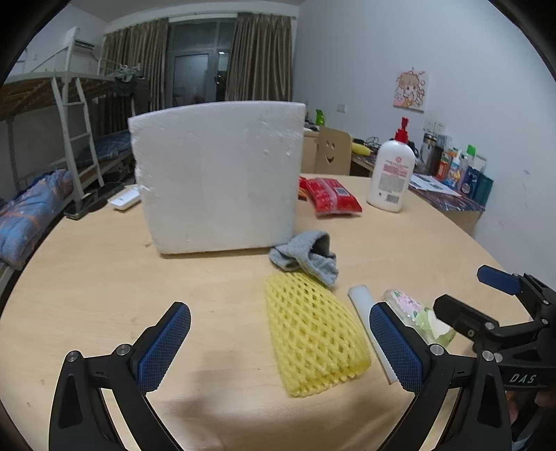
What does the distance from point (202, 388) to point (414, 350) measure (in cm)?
14.1

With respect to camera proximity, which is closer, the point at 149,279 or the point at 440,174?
the point at 149,279

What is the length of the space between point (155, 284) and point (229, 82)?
11.866 feet

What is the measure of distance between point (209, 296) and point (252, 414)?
120 mm

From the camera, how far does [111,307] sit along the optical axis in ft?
0.535

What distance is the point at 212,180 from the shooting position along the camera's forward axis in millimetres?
193

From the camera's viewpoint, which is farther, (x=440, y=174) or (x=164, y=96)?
(x=164, y=96)

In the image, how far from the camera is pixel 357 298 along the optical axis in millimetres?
199

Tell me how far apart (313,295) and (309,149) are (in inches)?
63.79

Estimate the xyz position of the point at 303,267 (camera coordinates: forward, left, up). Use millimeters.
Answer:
(195, -22, -24)

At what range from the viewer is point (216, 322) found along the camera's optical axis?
0.175 metres

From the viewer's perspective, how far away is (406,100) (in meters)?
1.021

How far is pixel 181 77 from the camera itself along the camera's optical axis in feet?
8.130

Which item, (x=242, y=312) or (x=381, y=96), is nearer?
(x=242, y=312)

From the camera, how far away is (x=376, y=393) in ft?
0.411

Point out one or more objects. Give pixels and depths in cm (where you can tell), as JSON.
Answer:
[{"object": "grey sock", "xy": [306, 257], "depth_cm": 18.8}, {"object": "round wooden table", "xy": [104, 278], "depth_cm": 19.1}, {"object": "yellow foam net", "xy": [315, 331]}, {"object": "red wipes pack", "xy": [332, 198], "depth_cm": 34.1}, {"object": "white foam strip", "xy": [364, 317]}, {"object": "white foam box", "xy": [215, 177], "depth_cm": 19.2}]

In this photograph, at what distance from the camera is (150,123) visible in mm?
147

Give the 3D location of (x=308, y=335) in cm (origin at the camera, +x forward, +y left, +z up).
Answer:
(13.7, -2.0, -6.5)
